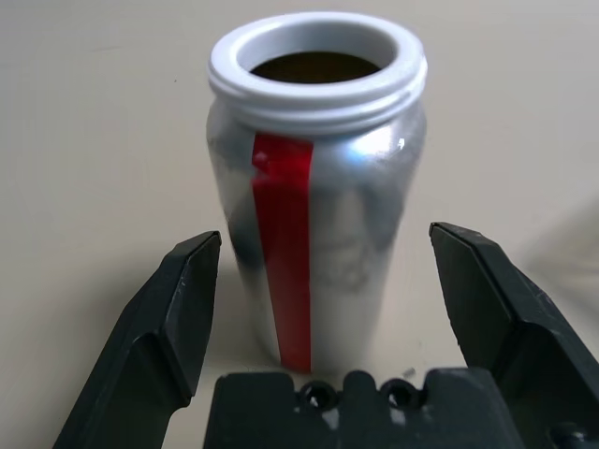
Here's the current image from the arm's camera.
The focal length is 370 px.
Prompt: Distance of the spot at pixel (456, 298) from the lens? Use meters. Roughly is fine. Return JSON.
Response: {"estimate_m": 0.10}

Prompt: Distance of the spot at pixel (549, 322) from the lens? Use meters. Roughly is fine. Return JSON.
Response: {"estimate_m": 0.07}

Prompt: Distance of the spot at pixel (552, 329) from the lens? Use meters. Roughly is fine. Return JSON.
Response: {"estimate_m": 0.07}

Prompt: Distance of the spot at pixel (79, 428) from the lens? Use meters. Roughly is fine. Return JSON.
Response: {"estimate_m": 0.06}

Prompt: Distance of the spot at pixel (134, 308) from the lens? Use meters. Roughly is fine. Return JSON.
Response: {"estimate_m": 0.08}

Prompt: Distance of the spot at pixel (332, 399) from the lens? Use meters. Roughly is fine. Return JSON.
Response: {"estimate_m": 0.06}

